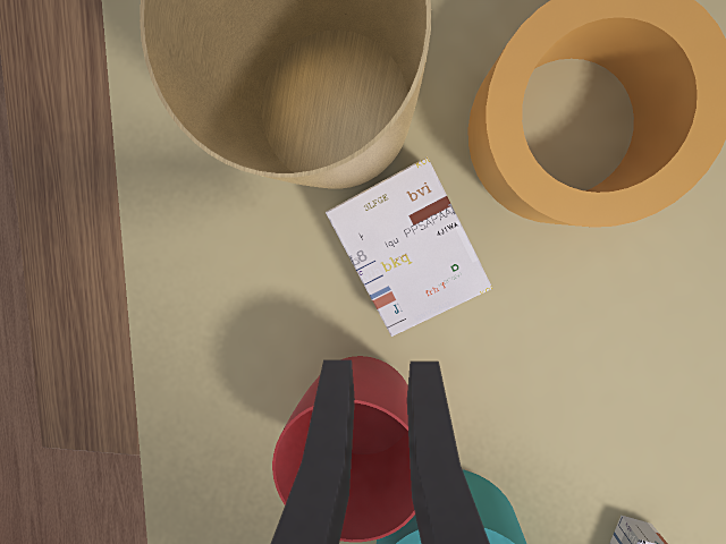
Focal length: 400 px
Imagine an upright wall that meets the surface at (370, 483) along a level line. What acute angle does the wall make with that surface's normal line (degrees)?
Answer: 86
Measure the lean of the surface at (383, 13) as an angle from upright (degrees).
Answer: 2
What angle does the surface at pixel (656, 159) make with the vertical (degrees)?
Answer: 0
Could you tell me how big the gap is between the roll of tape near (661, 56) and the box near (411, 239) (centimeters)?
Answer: 2.5
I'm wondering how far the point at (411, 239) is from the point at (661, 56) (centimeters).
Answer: 14.5
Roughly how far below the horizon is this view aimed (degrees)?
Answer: 80
